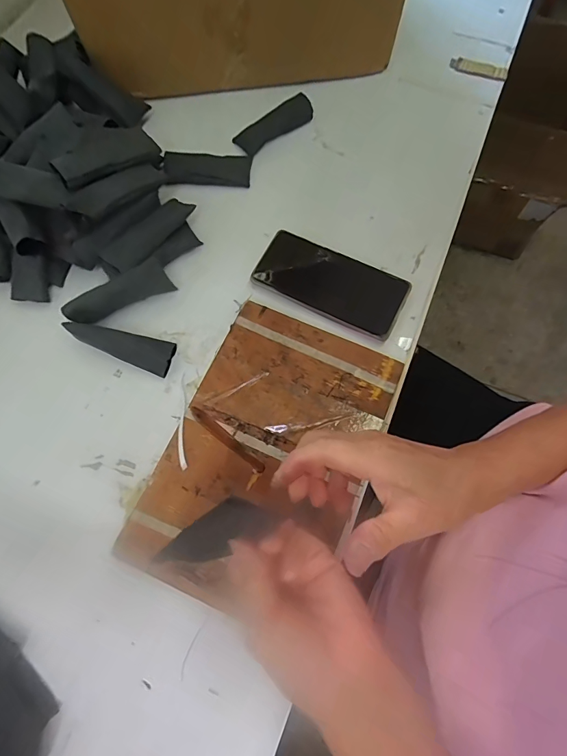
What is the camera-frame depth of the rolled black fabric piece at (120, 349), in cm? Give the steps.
Edges: (62, 323), (170, 364)
True size across the line of sight ~ 11.8 cm
Size in the image = sqrt((170 - 62)**2 + (364 - 323)**2) = 116 px
Focal length ~ 390 px
Depth = focal length * true size / size in the image = 390 * 11.8 / 116 = 39.7 cm
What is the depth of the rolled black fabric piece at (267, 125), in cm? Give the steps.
Edges: (238, 147), (310, 102)
True size across the line of sight ~ 10.6 cm
Size in the image = sqrt((310 - 238)**2 + (147 - 102)**2) = 85 px
Depth = focal length * true size / size in the image = 390 * 10.6 / 85 = 48.6 cm
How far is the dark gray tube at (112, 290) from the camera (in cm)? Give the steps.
Edges: (68, 320), (164, 268)
True size across the line of sight ~ 11.3 cm
Size in the image = sqrt((164 - 68)**2 + (320 - 268)**2) = 109 px
Depth = focal length * true size / size in the image = 390 * 11.3 / 109 = 40.4 cm
